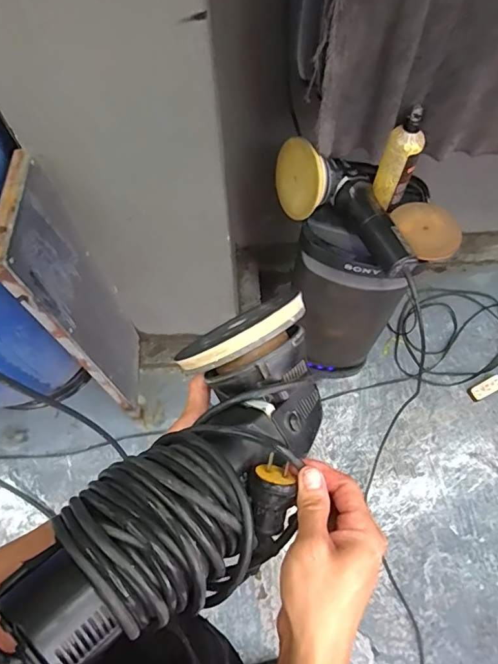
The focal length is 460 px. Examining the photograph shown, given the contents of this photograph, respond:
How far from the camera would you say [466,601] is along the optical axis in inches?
43.80

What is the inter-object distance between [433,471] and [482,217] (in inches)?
31.54

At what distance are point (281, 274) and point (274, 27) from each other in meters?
0.692

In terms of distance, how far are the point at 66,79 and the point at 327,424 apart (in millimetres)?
1016

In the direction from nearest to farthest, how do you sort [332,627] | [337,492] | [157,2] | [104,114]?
[332,627] → [337,492] → [157,2] → [104,114]

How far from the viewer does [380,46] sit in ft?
2.277

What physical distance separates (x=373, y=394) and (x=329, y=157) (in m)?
0.721

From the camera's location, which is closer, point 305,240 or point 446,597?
point 305,240

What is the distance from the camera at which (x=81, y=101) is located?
67.4 centimetres

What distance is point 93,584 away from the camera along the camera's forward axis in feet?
0.818

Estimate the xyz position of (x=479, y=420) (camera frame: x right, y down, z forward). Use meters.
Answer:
(0.677, 0.259, 1.309)

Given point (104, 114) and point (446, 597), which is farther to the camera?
point (446, 597)

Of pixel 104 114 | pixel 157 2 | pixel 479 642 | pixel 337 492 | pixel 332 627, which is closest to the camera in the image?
pixel 332 627

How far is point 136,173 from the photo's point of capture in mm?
805

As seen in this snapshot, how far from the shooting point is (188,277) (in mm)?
1114

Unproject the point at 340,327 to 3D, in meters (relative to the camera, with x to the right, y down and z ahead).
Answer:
(0.227, -0.009, 1.128)

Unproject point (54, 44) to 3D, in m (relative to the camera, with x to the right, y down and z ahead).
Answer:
(-0.244, -0.359, 0.612)

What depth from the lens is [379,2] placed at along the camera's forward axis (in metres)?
0.646

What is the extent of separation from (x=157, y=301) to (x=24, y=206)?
50.9 cm

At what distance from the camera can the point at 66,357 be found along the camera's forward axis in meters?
1.069

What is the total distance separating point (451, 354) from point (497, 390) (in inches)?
6.49

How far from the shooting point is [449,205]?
1401 millimetres
